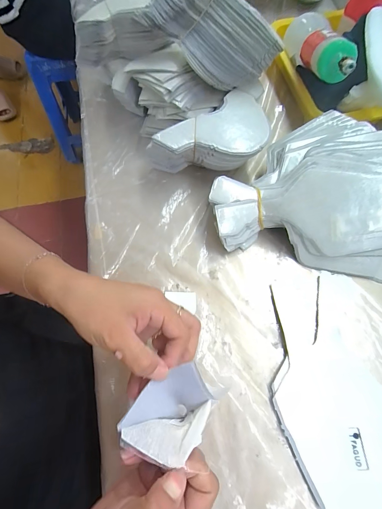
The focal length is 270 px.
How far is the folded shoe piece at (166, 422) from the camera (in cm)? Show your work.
Endpoints: (196, 367), (135, 453)
Real size: about 8.4 cm
Size in pixels = sqrt((196 - 135)^2 + (453 - 367)^2) = 105 px
Depth = focal length * real size / size in pixels = 270 * 8.4 / 105 = 21.6 cm
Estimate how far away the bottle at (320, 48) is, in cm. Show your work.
Endpoints: (290, 23), (349, 75)
Real size: about 11.5 cm
Size in pixels = sqrt((349 - 290)^2 + (75 - 23)^2) = 79 px
Depth = focal length * real size / size in pixels = 270 * 11.5 / 79 = 39.3 cm
